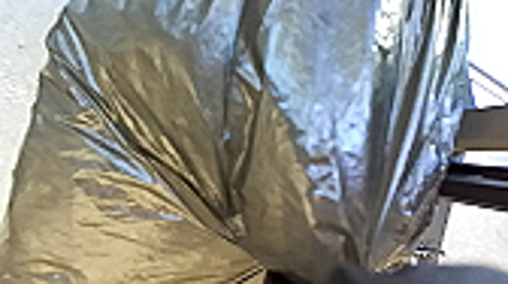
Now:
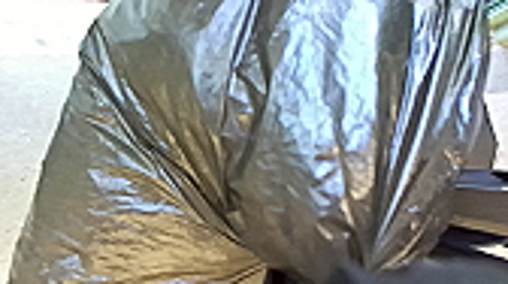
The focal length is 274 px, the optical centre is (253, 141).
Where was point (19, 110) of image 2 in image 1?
out of view
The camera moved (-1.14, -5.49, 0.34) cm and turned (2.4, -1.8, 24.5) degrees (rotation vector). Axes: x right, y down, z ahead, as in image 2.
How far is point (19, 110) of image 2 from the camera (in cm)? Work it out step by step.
In image 1: out of view, so can't triangulate
Depth by eye: about 59.7 cm
